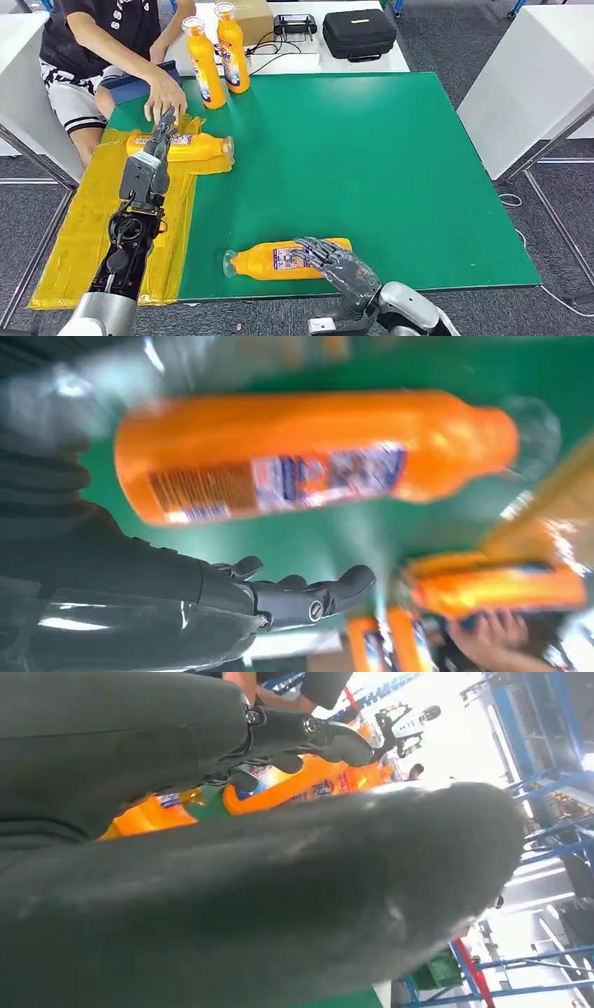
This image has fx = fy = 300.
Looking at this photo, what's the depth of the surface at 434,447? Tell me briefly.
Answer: Around 22.9 centimeters.
